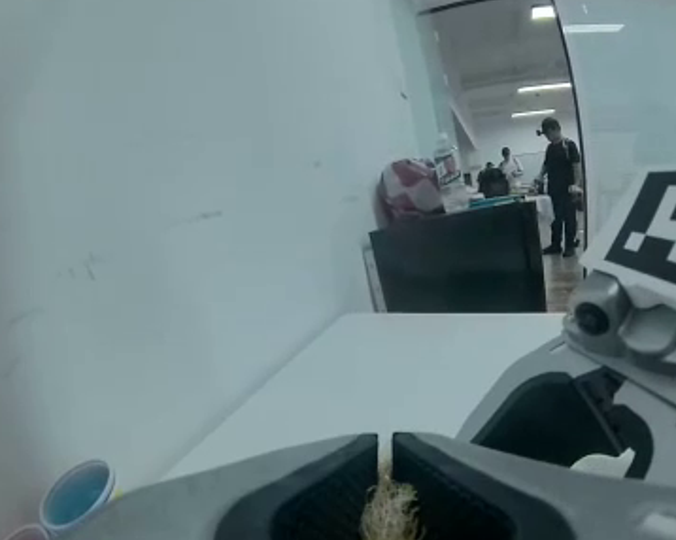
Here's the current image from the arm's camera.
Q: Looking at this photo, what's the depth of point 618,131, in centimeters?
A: 123.7 centimeters
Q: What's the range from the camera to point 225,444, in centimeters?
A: 28.7 centimeters
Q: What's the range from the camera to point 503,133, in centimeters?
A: 245.7 centimeters
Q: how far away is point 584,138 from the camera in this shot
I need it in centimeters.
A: 138.1 centimeters
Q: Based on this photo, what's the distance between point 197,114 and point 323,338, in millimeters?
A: 392 millimeters
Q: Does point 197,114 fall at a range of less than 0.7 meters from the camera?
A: yep
